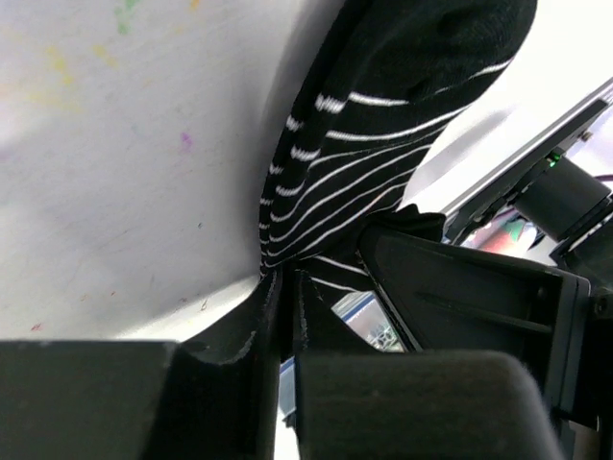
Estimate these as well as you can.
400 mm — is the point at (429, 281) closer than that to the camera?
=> yes
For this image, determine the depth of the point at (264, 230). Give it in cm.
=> 11.2 cm
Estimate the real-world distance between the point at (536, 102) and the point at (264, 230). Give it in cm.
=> 20.5 cm
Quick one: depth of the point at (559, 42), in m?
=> 0.177 m
